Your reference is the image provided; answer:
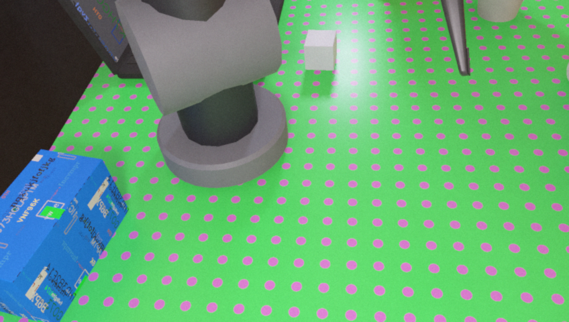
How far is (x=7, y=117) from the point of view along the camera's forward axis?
751mm

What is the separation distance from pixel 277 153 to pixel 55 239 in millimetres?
226

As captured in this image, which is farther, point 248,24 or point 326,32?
point 326,32

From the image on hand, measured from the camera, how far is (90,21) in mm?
617

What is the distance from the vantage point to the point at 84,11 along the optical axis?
60.8 centimetres

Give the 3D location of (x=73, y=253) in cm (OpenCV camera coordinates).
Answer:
(-18.4, 8.0, 42.5)

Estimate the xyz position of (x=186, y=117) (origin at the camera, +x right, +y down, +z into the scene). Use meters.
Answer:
(-0.098, -0.043, 0.486)

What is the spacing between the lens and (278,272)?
1.425 feet

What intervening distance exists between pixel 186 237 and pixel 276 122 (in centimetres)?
15.2

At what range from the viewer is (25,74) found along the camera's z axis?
2.592ft

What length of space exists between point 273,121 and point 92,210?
20.0cm

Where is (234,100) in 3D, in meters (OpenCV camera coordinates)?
(-0.048, -0.059, 0.471)

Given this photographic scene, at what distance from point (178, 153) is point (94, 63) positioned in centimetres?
60.4

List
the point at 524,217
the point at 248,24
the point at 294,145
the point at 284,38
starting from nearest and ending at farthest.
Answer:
the point at 248,24 < the point at 524,217 < the point at 294,145 < the point at 284,38

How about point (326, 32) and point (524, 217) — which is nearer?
point (524, 217)

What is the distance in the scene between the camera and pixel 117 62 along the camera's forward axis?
2.142 ft

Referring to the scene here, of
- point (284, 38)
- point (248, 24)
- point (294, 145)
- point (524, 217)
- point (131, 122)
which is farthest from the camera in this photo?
point (284, 38)

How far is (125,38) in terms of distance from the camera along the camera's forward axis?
2.227ft

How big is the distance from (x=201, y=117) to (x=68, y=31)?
575mm

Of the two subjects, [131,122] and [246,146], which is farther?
[131,122]

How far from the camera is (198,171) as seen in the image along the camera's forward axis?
1.603ft

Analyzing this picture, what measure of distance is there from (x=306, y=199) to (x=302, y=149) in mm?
70

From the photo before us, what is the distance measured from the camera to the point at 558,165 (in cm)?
48.7
